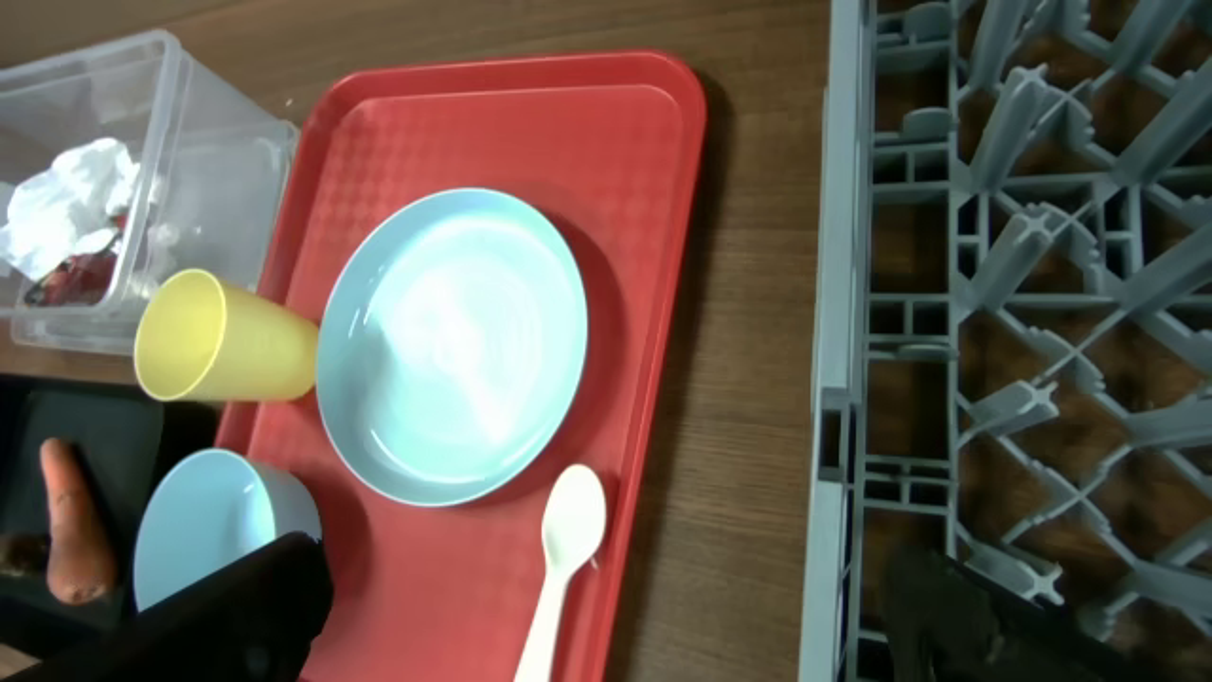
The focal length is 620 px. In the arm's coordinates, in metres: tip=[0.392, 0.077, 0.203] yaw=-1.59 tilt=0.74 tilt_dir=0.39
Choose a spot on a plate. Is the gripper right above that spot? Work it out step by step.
Plate: at (457, 313)
Where the gripper would land: (758, 516)
Error right in the image ≈ -0.171 m
Error up in the image ≈ 0.115 m
Image right, in the arm's axes = (cos(yaw), sin(yaw)) = (cos(-1.59), sin(-1.59)) = (-0.019, -1.000)
Image up, in the arm's axes = (-sin(yaw), cos(yaw)) = (1.000, -0.019)
Move = error right * image right + error up * image up = -0.171 * (-0.019, -1.000) + 0.115 * (1.000, -0.019) = (0.118, 0.169) m
New position = tip + move = (0.392, 0.077) + (0.118, 0.169) = (0.510, 0.246) m
Distance to move = sqrt(0.118^2 + 0.169^2) = 0.206 m
Lined up (within 0.02 m)? 0.206 >= 0.02, so no
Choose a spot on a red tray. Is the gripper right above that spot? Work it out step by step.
Red tray: at (570, 131)
Where the gripper would land: (758, 516)
Error right in the image ≈ -0.098 m
Error up in the image ≈ 0.222 m
Image right, in the arm's axes = (cos(yaw), sin(yaw)) = (cos(-1.59), sin(-1.59)) = (-0.019, -1.000)
Image up, in the arm's axes = (-sin(yaw), cos(yaw)) = (1.000, -0.019)
Move = error right * image right + error up * image up = -0.098 * (-0.019, -1.000) + 0.222 * (1.000, -0.019) = (0.224, 0.094) m
New position = tip + move = (0.392, 0.077) + (0.224, 0.094) = (0.616, 0.171) m
Distance to move = sqrt(0.224^2 + 0.094^2) = 0.243 m
Lined up (within 0.02 m)? 0.243 >= 0.02, so no
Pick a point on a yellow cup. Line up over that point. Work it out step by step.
Yellow cup: at (224, 347)
Where the gripper would land: (758, 516)
Error right in the image ≈ -0.270 m
Error up in the image ≈ 0.085 m
Image right, in the arm's axes = (cos(yaw), sin(yaw)) = (cos(-1.59), sin(-1.59)) = (-0.019, -1.000)
Image up, in the arm's axes = (-sin(yaw), cos(yaw)) = (1.000, -0.019)
Move = error right * image right + error up * image up = -0.270 * (-0.019, -1.000) + 0.085 * (1.000, -0.019) = (0.090, 0.268) m
New position = tip + move = (0.392, 0.077) + (0.090, 0.268) = (0.482, 0.345) m
Distance to move = sqrt(0.090^2 + 0.268^2) = 0.283 m
Lined up before the move (within 0.02 m)? 0.283 >= 0.02, so no
